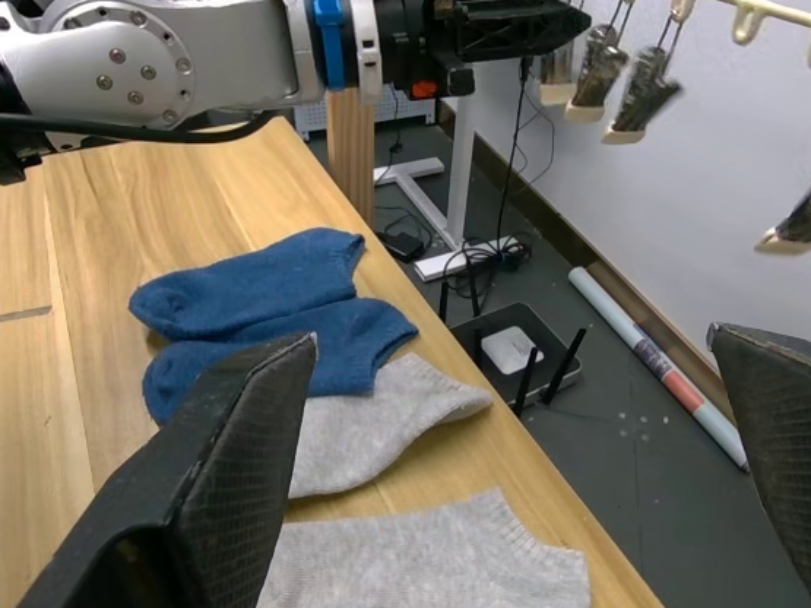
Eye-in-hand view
With y measured upward from the image's bottom edge, which of the blue sock @ (298, 274) or the light grey ankle sock @ (455, 572) comes first when sorting by y descending?
Answer: The blue sock
If the true camera distance of the blue sock @ (298, 274) were mistakenly recorded as the distance of the light grey ankle sock @ (455, 572), would the recorded value for the light grey ankle sock @ (455, 572) be too high or too low?
Answer: Too high
If this photo were rotated 180 degrees, which would then sit nearer the top edge, the blue sock @ (298, 274) or the light grey ankle sock @ (455, 572)?
Answer: The light grey ankle sock
If the blue sock @ (298, 274) tows the light grey ankle sock @ (455, 572) behind it, which way is the pair heading in the image, right or left?
Answer: Left
If a sensor reports each object's distance from the lens in meters, which reading would be higher, the blue sock @ (298, 274) or the light grey ankle sock @ (455, 572)?
Answer: The blue sock
